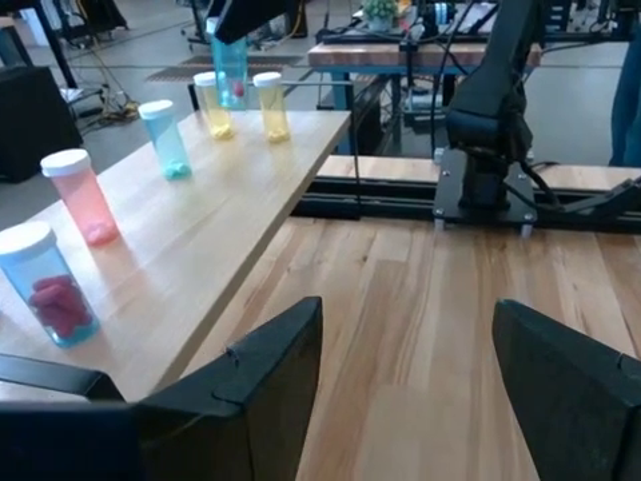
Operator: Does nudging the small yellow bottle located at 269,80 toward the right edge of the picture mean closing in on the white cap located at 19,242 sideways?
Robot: no
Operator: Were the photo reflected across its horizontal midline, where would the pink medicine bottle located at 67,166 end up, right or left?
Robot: left
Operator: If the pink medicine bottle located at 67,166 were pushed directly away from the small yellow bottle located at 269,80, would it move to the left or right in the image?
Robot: left
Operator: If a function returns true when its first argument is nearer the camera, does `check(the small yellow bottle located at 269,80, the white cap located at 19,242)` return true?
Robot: no
